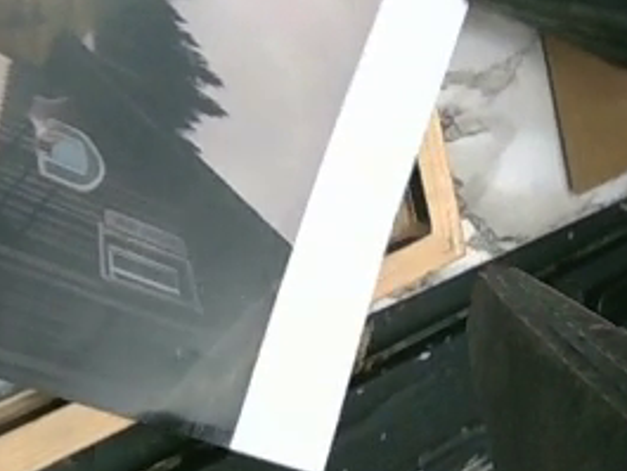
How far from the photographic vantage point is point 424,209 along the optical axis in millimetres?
356

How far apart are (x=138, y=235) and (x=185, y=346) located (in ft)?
0.134

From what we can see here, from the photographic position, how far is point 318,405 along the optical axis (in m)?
0.336

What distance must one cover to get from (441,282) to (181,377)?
0.428 ft

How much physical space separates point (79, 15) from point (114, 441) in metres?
0.141

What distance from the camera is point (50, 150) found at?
0.281 meters

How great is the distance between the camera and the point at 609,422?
0.320 ft

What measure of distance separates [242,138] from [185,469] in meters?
0.119

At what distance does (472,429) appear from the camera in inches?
16.06

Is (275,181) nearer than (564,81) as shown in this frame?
Yes

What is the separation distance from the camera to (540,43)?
16.14 inches

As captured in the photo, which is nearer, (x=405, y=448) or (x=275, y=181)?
(x=275, y=181)

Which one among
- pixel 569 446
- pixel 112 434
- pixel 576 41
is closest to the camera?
pixel 569 446

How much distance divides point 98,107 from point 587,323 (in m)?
0.204

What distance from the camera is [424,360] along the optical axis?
391 mm

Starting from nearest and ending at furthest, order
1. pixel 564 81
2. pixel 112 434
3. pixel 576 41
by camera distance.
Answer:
pixel 112 434, pixel 576 41, pixel 564 81

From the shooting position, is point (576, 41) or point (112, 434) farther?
point (576, 41)

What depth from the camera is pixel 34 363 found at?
283mm

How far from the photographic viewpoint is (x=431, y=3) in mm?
347

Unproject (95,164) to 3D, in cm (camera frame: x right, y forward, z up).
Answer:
(-6.9, 28.8, 2.3)

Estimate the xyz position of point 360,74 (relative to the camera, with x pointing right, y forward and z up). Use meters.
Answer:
(0.017, 0.335, 0.058)

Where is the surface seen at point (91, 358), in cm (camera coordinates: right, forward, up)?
(-7.1, 29.2, -3.9)

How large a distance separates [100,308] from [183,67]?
0.271 ft
